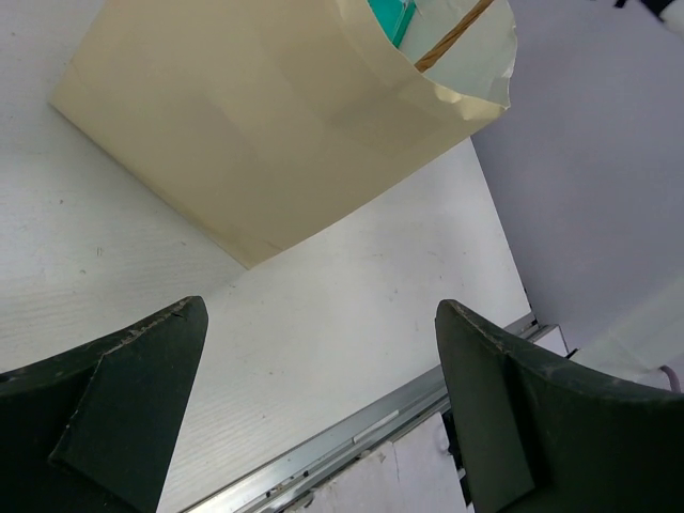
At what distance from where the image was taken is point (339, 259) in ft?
1.565

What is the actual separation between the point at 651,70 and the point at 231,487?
2.538ft

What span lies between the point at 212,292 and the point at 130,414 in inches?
10.97

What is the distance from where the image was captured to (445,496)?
18.92 inches

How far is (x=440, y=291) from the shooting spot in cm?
58.1

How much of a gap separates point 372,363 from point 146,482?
376 millimetres

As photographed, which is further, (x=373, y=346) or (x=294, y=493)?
(x=373, y=346)

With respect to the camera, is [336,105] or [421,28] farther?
[421,28]

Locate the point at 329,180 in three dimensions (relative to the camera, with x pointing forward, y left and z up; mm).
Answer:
(256, 3, 49)

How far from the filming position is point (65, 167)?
0.320 m

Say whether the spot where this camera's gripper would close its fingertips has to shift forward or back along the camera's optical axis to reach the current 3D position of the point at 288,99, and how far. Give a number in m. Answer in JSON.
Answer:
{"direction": "forward", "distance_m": 0.058}

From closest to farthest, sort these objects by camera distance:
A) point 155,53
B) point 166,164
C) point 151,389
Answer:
point 151,389 → point 155,53 → point 166,164

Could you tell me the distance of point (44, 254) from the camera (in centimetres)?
29.6

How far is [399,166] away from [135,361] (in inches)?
7.01

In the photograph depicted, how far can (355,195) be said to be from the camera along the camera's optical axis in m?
0.268

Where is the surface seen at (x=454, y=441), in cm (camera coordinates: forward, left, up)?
(51.3, -14.9, -22.3)

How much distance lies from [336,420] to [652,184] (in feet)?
1.962

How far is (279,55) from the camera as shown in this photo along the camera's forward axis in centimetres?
18.9

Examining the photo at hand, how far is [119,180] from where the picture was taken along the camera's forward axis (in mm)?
343

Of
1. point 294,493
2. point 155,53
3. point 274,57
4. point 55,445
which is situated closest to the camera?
point 55,445

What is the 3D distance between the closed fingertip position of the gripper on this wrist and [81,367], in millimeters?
80

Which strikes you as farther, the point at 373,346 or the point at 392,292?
the point at 392,292

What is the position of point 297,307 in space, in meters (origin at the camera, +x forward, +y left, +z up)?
(0.423, 0.036, -0.047)

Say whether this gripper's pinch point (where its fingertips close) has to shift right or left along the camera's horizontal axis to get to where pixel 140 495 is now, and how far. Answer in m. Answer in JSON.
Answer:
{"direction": "left", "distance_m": 0.042}

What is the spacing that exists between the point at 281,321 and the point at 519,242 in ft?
1.846

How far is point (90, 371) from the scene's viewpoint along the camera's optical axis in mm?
83

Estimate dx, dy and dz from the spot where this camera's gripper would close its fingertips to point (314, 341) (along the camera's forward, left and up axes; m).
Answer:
(0.275, 0.014, -0.065)
